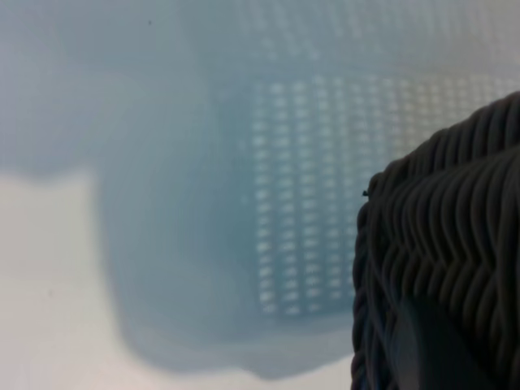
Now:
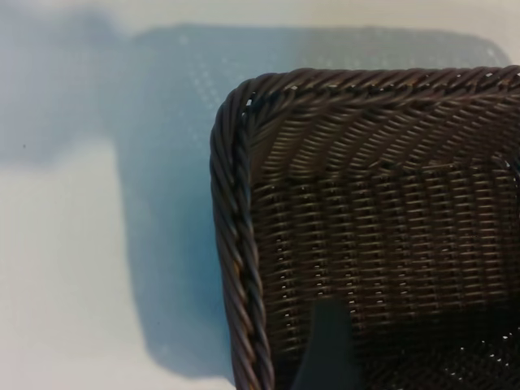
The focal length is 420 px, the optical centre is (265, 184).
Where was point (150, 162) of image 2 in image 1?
[289, 103]
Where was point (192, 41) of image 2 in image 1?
out of view
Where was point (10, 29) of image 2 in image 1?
out of view
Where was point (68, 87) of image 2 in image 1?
out of view
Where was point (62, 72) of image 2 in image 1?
out of view
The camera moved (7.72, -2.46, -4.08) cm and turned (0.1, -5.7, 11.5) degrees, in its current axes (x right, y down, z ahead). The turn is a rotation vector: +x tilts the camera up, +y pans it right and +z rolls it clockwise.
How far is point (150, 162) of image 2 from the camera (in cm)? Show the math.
Same point in image 1: (289, 103)
Lens distortion: small
Corrected for the turn = (289, 103) rotated by (-0.1, 5.7, -11.5) degrees = (314, 96)
Parallax in x = 314 - 150 = 164 px
Pixels from centre = 314 - 265 = 49 px
Depth = (focal length * move right - pixels from centre * move ahead) / parallax = (420 * 7.72 - 49 * (-4.08)) / 164 = (3242.4 - (-199.92)) / 164 = 3442.32 / 164 = 21.0 cm
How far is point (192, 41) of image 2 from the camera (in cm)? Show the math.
Same point in image 1: out of view, so can't triangulate
Depth: about 21.9 cm
